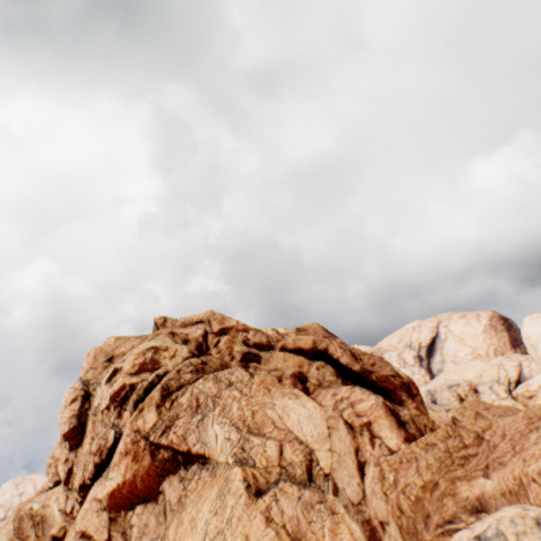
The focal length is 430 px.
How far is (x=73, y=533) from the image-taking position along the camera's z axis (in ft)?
81.9

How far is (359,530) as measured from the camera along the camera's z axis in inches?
988

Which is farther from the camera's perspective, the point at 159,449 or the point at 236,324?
the point at 236,324

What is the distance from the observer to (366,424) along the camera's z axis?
32596 millimetres

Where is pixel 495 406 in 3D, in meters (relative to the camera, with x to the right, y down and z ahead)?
(14.44, 8.85, 31.78)

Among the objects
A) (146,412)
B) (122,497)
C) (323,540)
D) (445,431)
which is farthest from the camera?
(445,431)

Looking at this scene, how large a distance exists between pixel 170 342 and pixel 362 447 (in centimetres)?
1567

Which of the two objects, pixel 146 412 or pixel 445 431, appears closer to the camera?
pixel 146 412

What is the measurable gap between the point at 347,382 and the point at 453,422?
9941mm

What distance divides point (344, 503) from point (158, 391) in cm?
1299

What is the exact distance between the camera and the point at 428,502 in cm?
2569

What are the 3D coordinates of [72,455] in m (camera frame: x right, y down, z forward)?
(-13.79, 12.75, 29.58)

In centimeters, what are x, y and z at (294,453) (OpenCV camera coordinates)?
(120, 1108, 2791)

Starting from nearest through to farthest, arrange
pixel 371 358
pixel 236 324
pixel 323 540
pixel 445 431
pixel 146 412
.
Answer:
pixel 323 540 → pixel 146 412 → pixel 445 431 → pixel 236 324 → pixel 371 358

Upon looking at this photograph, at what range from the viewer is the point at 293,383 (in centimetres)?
3497

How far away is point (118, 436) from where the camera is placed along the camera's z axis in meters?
28.2

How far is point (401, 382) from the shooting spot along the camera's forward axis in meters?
45.1

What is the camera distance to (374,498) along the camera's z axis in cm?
2755

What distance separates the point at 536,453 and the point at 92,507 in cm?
2317

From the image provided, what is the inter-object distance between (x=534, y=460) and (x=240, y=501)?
14.0 m

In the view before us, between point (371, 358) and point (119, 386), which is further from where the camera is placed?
point (371, 358)

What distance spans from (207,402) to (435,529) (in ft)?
46.2

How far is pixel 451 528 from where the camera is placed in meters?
23.7
